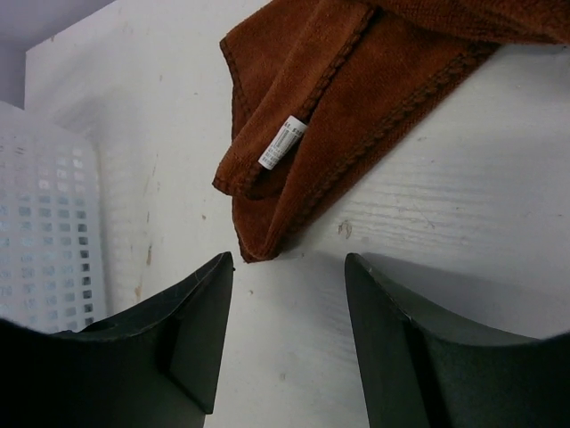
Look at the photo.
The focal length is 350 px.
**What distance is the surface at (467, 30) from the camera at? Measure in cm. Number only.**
10.7

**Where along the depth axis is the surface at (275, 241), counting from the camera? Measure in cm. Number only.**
15.6

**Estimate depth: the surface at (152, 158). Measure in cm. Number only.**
24.8

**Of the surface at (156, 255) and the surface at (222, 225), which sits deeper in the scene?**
surface at (156, 255)

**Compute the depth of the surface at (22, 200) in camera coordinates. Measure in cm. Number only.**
23.4

